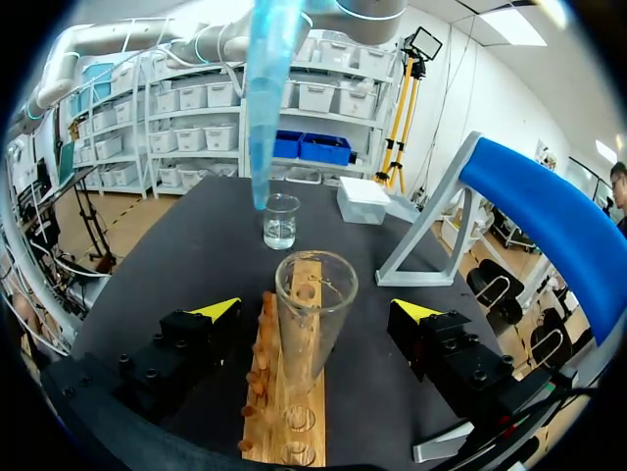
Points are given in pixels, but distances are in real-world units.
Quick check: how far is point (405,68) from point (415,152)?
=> 1.08 m
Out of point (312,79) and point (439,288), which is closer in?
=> Point (439,288)
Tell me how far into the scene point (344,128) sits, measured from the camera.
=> 2.01 m
